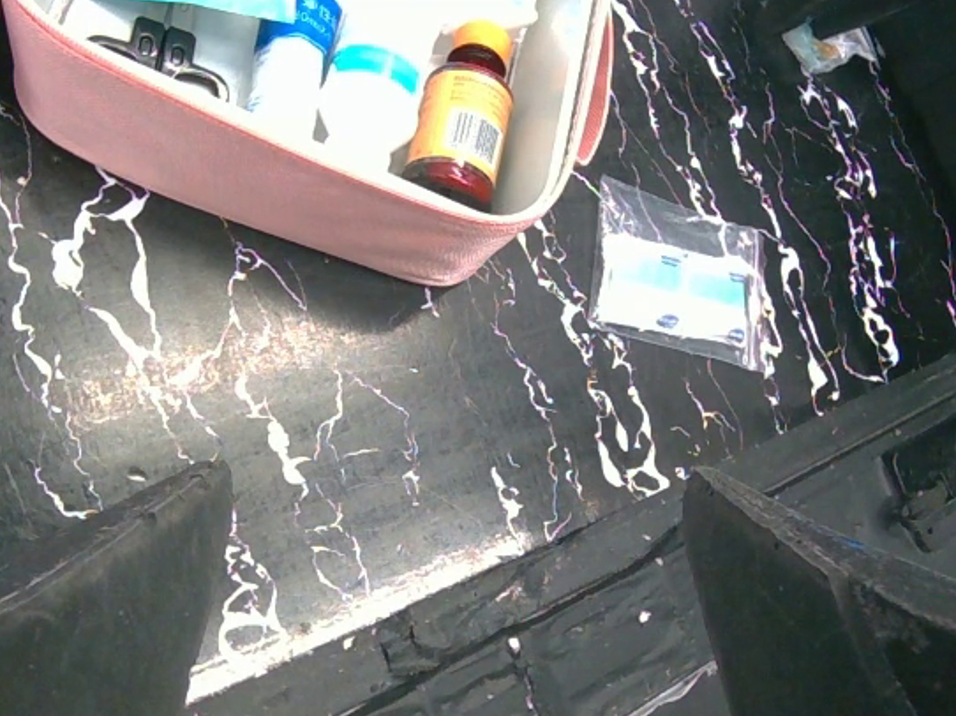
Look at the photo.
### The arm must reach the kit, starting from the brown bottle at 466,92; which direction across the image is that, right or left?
Left

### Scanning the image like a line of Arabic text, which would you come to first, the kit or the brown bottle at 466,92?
The brown bottle

